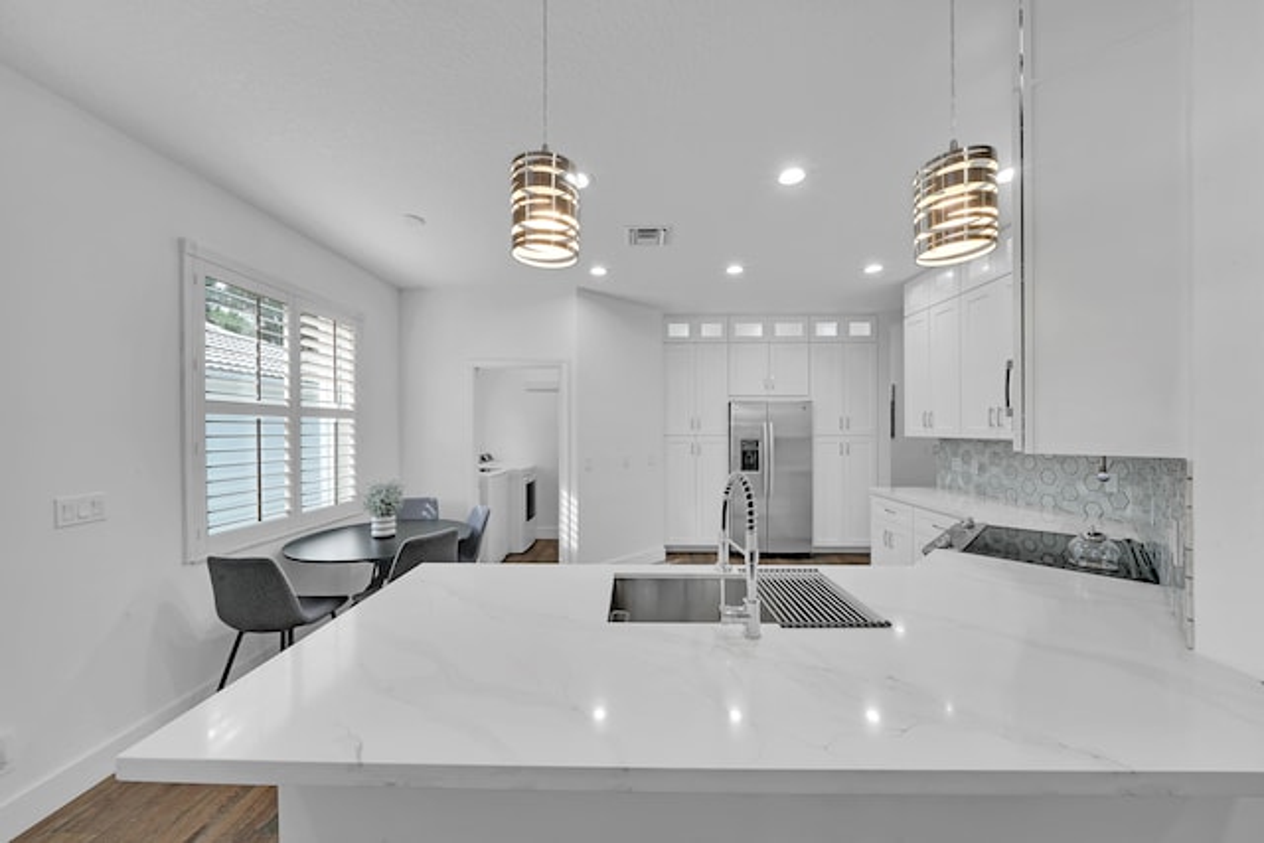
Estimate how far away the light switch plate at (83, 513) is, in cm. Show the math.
Opposite edges: (53, 514), (106, 508)
Actual size ≈ 20.6 cm
Size in the image = √((106 − 53)² + (514 − 508)²) = 53 px
Focal length ≈ 520 px
Distance from the camera = focal length × actual size / size in the image = 520 × 20.6 / 53 = 202.1 cm
